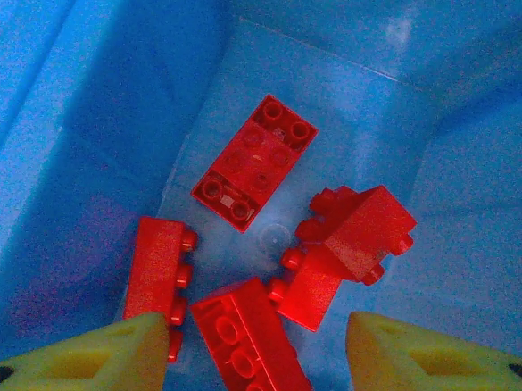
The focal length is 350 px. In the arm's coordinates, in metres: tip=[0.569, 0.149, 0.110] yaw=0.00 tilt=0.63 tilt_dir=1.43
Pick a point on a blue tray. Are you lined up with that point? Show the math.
Blue tray: pixel (55, 80)
Going straight down, the gripper lands at: (243, 303)
Offset right in the picture ≈ -0.046 m
Offset up in the picture ≈ 0.058 m
Picture right, in the arm's axes = (cos(yaw), sin(yaw)) = (cos(0.00), sin(0.00)) = (1.000, 0.000)
Picture up, in the arm's axes = (-sin(yaw), cos(yaw)) = (0.000, 1.000)
Move = offset right * picture right + offset up * picture up = -0.046 * (1.000, 0.000) + 0.058 * (0.000, 1.000) = (-0.046, 0.058) m
New position = tip + move = (0.569, 0.149) + (-0.046, 0.058) = (0.523, 0.207) m
Distance to move = sqrt((-0.046)^2 + 0.058^2) = 0.074 m
Lined up (within 0.02 m)? 0.074 >= 0.02, so no
